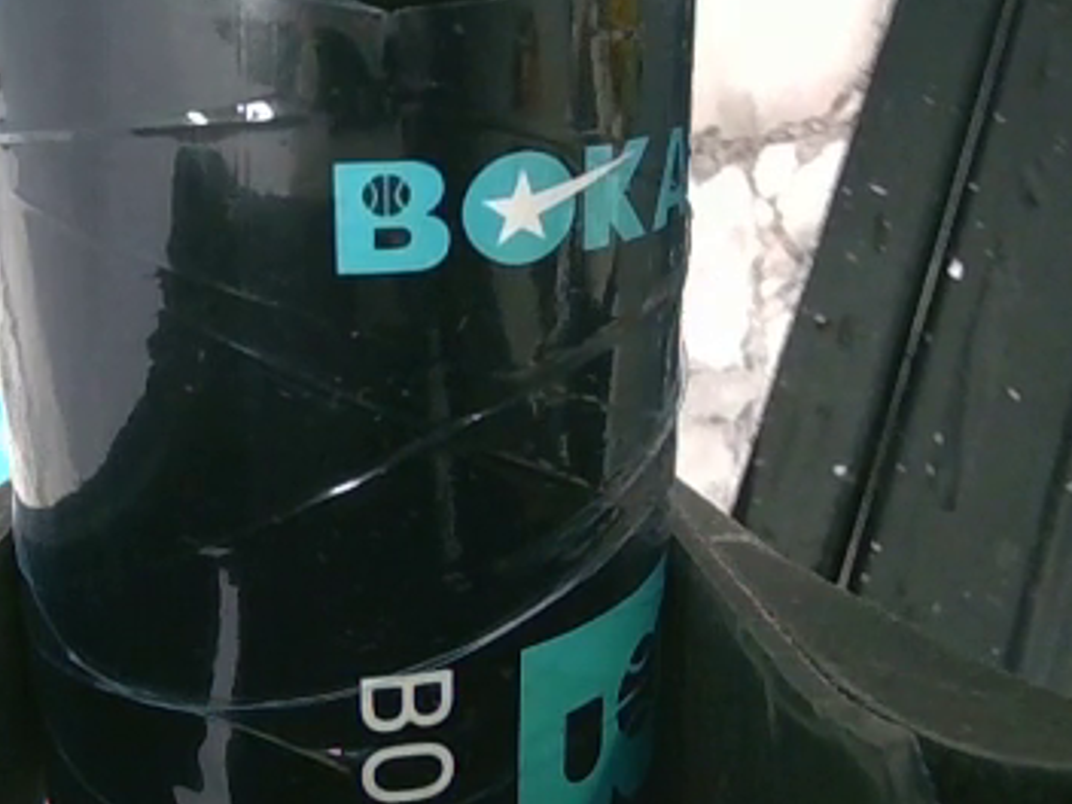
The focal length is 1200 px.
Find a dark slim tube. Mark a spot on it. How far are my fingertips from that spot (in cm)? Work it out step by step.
Where the fingertips would meet: pixel (355, 494), depth ≈ 14.9 cm
Dark slim tube: pixel (327, 83), depth ≈ 7.8 cm
Ahead = object depth - fingertip depth = 7.8 - 14.9 = -7.1 cm
Right of the fingertips ≈ 0.1 cm
Down from the fingertips ≈ -3.6 cm
Total distance = √(ahead² + right² + down²) = √((-7.1)² + 0.1² + (-3.6)²) = 8.0 cm
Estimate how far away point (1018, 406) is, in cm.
31.8
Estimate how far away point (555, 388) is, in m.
0.089
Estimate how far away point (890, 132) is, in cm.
33.9
